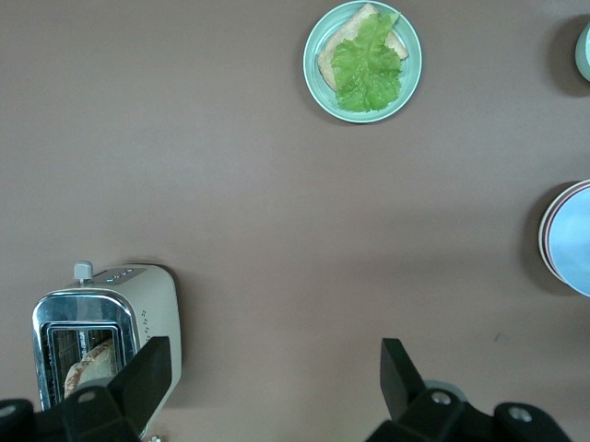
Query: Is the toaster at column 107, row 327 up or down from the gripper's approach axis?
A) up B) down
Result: B) down
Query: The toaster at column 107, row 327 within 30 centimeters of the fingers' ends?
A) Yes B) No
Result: B) No
